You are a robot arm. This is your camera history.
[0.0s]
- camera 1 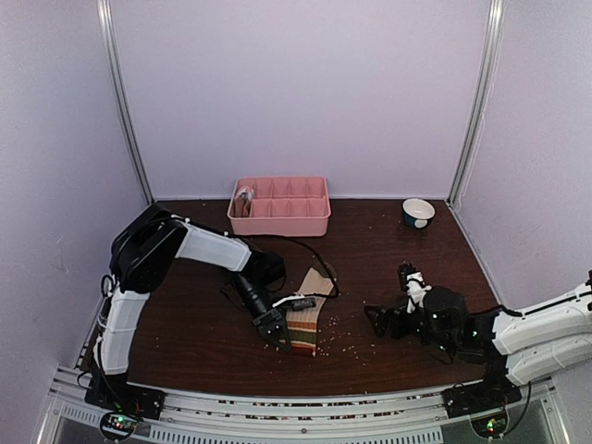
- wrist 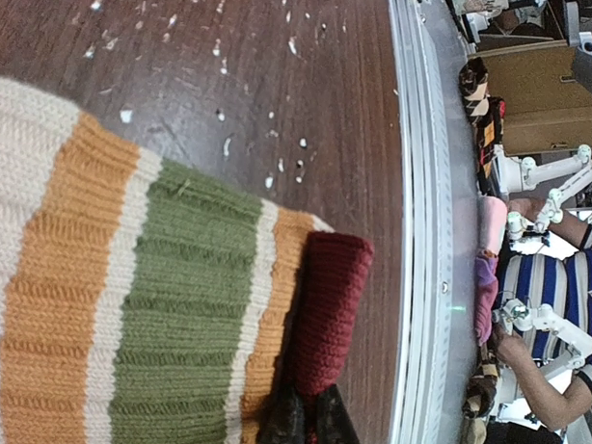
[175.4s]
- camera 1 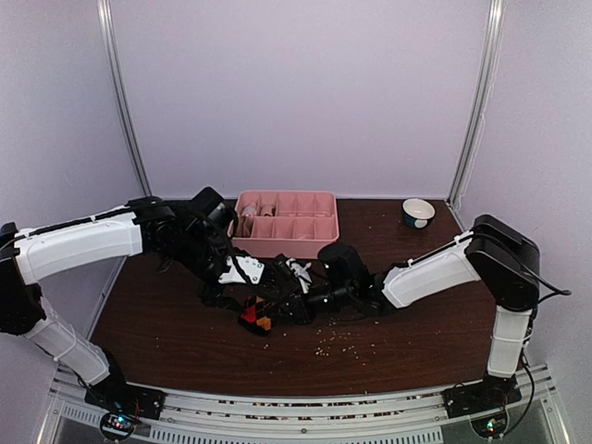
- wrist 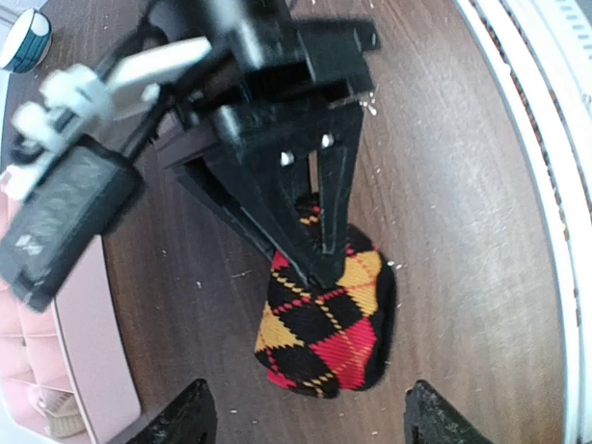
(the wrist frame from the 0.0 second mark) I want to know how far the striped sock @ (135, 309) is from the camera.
59 mm
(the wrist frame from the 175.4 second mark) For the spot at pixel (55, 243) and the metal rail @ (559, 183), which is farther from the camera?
the metal rail @ (559, 183)
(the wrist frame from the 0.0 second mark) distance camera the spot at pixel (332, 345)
87 mm
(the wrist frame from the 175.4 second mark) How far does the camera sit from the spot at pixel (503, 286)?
202 mm
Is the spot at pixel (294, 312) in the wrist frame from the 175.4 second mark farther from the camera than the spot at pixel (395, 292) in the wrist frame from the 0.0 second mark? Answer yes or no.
no
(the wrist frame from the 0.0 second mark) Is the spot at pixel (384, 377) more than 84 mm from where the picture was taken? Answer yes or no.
yes
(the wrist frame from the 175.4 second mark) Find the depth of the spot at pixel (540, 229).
195 mm
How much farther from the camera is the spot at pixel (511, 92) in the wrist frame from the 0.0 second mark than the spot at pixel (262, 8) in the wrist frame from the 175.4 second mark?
1871 mm
